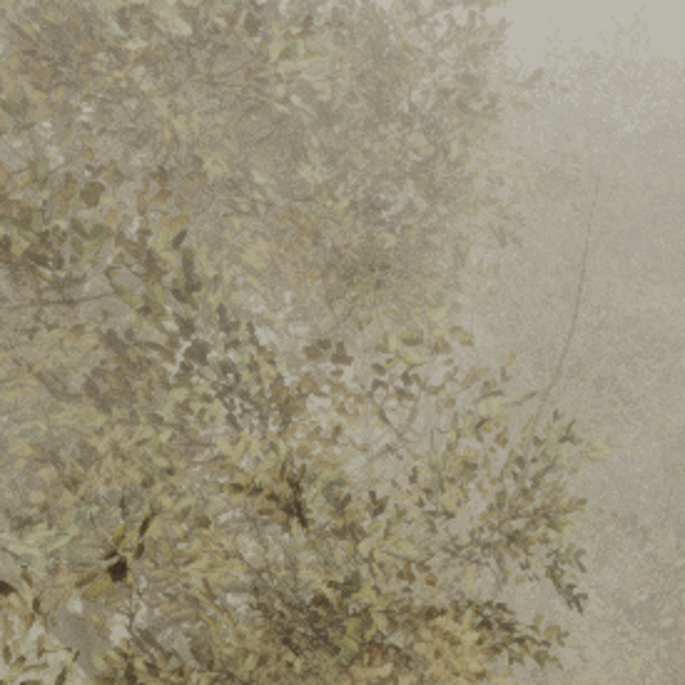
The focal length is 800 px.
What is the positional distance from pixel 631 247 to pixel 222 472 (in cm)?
1186

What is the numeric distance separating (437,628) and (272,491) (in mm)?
1437

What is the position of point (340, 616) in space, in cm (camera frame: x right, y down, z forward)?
(2, 176, 512)

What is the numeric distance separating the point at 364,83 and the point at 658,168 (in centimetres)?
996

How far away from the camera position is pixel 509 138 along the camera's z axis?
16.6 metres

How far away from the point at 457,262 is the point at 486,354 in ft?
6.74

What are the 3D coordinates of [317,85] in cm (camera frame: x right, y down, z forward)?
(-14, -217, 704)

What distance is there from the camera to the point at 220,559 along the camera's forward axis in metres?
4.92

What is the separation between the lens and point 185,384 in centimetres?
553

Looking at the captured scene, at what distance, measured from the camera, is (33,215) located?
4.60 metres

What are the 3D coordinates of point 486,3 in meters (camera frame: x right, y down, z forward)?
(1.49, -3.35, 7.96)

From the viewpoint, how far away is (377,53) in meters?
7.48

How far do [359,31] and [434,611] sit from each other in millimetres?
6099

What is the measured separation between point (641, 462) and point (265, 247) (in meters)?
15.2

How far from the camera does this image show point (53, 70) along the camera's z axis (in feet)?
17.1

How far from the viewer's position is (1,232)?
488 cm

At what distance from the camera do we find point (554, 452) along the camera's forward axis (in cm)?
544

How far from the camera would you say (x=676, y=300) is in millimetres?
14348
